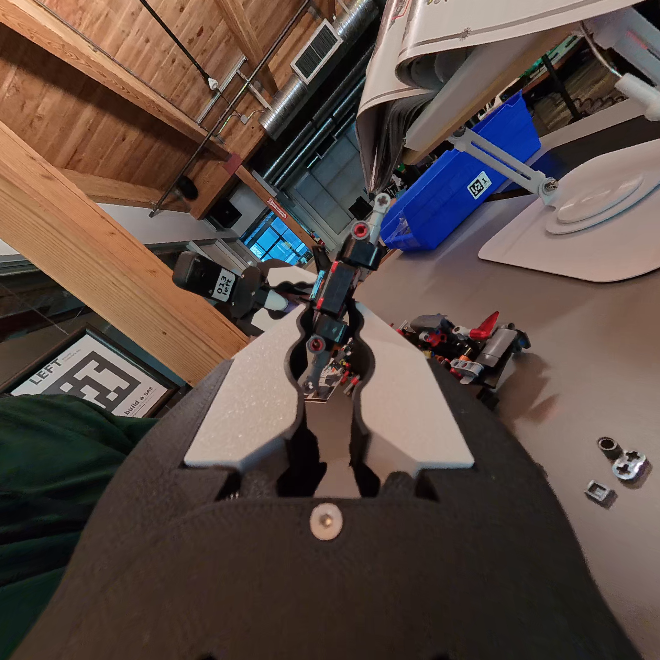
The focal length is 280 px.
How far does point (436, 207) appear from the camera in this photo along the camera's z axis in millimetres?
512

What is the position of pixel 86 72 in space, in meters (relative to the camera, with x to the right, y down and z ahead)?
(-1.853, -1.960, 2.109)

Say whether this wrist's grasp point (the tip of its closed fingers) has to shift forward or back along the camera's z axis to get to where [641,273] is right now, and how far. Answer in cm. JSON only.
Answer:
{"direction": "forward", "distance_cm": 3.0}

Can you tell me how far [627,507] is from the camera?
4.54 inches

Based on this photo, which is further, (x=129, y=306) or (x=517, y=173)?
(x=129, y=306)

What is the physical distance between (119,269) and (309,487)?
0.775 meters

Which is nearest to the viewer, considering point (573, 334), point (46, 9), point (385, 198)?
point (385, 198)

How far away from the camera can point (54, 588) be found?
241 mm

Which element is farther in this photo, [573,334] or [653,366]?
[573,334]

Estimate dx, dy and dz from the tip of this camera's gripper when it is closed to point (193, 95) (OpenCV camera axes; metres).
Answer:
(-1.789, -3.048, 3.463)

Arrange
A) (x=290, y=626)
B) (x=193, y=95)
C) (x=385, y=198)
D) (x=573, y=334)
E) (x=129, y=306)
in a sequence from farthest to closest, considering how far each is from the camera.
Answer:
(x=193, y=95) > (x=129, y=306) > (x=573, y=334) > (x=385, y=198) > (x=290, y=626)

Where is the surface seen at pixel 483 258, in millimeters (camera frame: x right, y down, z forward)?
(200, -94, 361)

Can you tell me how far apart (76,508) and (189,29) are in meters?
4.414

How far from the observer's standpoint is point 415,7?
192mm

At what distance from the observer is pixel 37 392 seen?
68.6cm

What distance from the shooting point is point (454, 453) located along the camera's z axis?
0.213ft

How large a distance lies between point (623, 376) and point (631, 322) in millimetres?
42

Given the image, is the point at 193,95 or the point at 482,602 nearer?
the point at 482,602

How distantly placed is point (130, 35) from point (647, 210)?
13.259ft

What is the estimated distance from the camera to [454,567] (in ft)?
0.145

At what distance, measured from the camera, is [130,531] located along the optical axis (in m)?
0.051

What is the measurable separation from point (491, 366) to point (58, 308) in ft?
13.566

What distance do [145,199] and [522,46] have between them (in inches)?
195.29

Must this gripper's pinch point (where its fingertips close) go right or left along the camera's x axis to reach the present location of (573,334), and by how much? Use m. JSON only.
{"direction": "right", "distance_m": 0.167}

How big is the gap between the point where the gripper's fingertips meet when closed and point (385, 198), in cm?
5.8

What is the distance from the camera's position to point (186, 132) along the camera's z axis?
346.1cm

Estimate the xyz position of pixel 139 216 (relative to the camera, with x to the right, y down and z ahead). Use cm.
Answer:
(-254.1, -151.4, 369.1)
